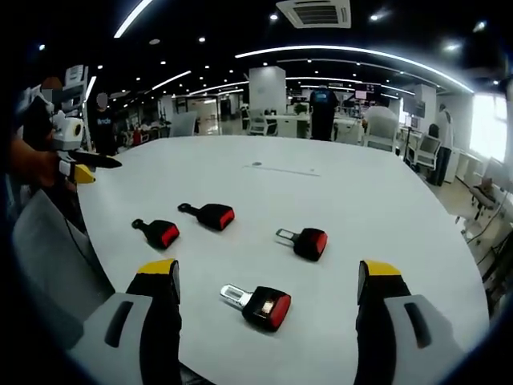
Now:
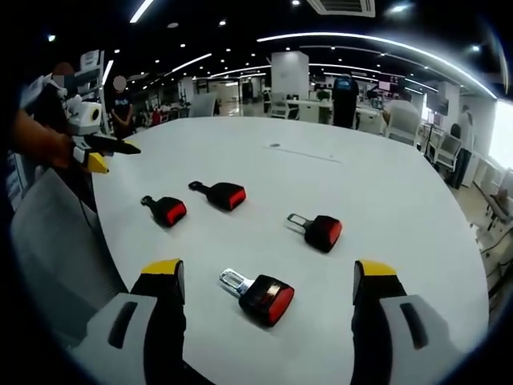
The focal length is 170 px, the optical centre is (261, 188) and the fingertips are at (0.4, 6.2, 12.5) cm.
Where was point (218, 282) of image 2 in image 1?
[220, 298]
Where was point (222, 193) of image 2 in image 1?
[212, 214]
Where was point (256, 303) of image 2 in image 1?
[259, 312]
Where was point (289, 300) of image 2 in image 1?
[287, 306]
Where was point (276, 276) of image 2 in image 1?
[273, 286]
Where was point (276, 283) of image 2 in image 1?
[274, 292]
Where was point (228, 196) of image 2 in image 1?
[218, 216]
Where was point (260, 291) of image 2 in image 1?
[260, 301]
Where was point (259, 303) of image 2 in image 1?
[261, 311]
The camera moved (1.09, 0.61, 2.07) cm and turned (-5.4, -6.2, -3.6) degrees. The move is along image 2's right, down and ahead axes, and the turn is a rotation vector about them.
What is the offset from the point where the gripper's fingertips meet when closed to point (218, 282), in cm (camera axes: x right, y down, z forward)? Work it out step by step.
Match in image 1: (220, 298)
Lens distortion: too large to triangulate
Estimated depth ≈ 19.5 cm
Right of the camera ≈ -5.7 cm
Down from the camera ≈ 12.5 cm
Offset = (right, down, depth) - fingertips = (-5.7, 12.5, 19.5) - (0.4, 6.2, 12.5) = (-6.1, 6.3, 7.0) cm
Between the fingers? no
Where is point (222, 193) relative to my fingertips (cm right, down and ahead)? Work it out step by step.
Match in image 1: (212, 214)
Lens distortion: small
Corrected for the turn = (212, 214) rotated by (5.4, 6.2, 3.6) degrees = (231, 195)
Disparity in x = 231 - 222 = 9 px, too small to triangulate
Estimated depth ≈ 32.3 cm
Right of the camera = (x - centre x) · depth / focal length = (222 - 261) · 32.3 / 170 = -7.4 cm
Down from the camera = (y - centre y) · depth / focal length = (193 - 188) · 32.3 / 170 = 0.9 cm
Offset = (right, down, depth) - fingertips = (-7.4, 0.9, 32.3) - (0.4, 6.2, 12.5) = (-7.8, -5.3, 19.8) cm
Between the fingers? no
